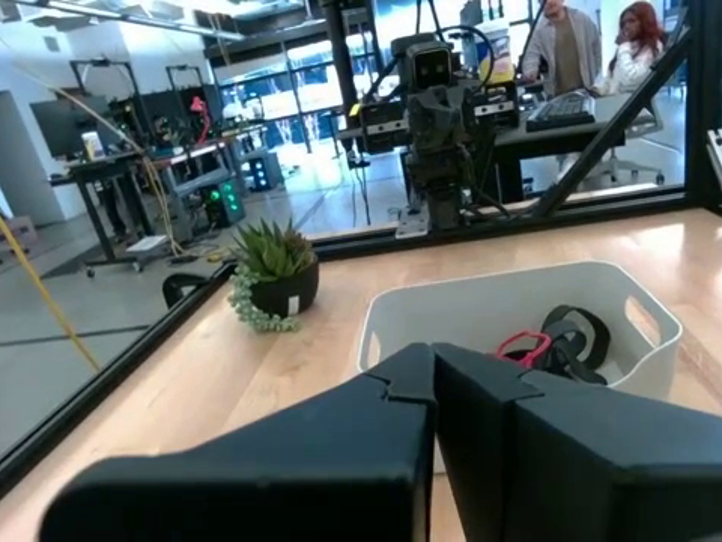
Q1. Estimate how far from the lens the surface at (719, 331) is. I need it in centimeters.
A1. 39 centimeters

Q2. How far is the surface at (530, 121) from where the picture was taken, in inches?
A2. 47 inches

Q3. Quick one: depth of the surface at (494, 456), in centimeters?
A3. 7 centimeters

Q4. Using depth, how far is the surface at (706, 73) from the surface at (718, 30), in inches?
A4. 2 inches

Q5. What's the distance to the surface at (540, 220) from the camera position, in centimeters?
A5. 72 centimeters

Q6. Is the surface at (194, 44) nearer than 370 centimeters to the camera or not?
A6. no

